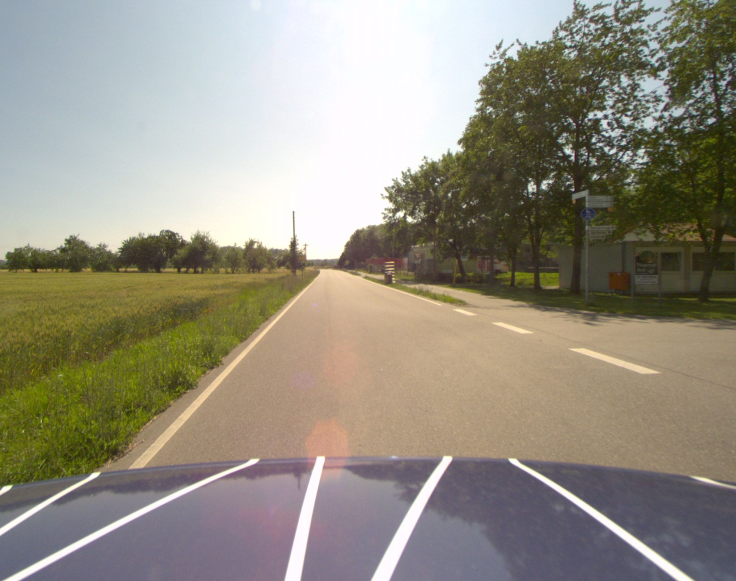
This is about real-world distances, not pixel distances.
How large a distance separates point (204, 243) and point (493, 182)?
2285 inches

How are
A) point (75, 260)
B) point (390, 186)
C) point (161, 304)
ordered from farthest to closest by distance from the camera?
point (75, 260)
point (390, 186)
point (161, 304)

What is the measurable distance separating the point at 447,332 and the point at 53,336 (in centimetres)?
787

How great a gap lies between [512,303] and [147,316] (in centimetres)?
1357

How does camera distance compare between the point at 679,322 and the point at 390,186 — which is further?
the point at 390,186

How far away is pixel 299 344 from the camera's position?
7.94 m

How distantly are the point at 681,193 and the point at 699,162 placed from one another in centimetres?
135

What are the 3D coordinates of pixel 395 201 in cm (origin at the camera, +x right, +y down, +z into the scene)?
(261, -974, 4106)

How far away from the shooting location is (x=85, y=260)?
67.5 meters

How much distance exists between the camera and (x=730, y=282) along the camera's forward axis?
23.4m

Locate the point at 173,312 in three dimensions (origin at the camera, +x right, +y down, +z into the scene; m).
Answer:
(-5.05, 0.58, 9.10)

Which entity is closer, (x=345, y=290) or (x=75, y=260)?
(x=345, y=290)

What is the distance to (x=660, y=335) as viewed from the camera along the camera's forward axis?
9.08m

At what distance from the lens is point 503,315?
12358 mm

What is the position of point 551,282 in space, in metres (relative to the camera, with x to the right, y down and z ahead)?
(16.18, -0.85, 36.42)

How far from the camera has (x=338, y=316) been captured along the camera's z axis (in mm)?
12190

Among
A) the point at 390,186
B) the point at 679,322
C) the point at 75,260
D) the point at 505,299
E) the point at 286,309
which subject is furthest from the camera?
the point at 75,260

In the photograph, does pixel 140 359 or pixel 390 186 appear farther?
pixel 390 186

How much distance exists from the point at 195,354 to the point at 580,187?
21424 millimetres

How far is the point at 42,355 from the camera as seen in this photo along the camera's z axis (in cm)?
498

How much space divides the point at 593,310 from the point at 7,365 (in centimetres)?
1529

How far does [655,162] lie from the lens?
16.7 metres

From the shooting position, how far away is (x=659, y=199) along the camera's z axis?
1772cm
